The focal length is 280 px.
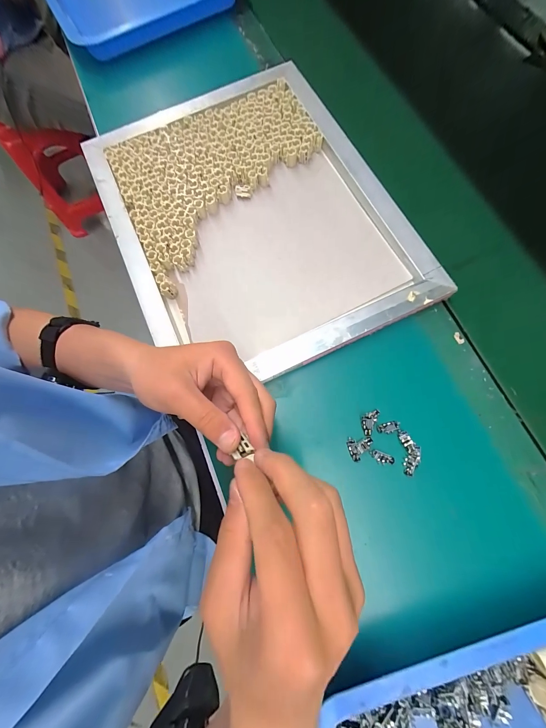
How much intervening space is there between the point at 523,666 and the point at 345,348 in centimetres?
34.2

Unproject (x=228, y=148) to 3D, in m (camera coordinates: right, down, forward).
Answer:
(-0.067, -0.327, 0.417)

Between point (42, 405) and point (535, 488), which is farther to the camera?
point (535, 488)

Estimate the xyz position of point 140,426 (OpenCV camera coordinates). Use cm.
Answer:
(-16.9, 8.0, 35.1)

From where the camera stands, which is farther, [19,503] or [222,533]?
[19,503]

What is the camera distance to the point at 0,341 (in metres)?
0.282

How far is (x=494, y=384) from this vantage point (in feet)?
1.080

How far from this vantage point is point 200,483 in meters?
0.441

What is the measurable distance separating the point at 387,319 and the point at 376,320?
1.2 cm

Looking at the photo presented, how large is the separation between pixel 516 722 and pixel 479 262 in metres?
0.472

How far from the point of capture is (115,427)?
313mm

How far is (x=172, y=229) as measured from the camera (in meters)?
0.380

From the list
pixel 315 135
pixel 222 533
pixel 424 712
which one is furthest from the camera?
pixel 315 135

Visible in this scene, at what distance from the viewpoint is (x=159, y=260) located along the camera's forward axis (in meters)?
0.372

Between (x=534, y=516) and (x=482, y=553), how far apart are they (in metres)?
0.069

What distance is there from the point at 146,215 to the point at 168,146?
13.4 centimetres

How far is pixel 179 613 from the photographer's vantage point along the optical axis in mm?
354

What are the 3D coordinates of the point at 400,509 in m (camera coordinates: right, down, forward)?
(0.151, 0.174, 0.328)

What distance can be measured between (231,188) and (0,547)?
459 mm

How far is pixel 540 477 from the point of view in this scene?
304 mm

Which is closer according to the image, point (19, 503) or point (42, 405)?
point (19, 503)

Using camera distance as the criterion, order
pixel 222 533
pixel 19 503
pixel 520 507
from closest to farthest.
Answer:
pixel 222 533 < pixel 19 503 < pixel 520 507

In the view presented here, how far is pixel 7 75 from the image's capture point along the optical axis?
79.5cm
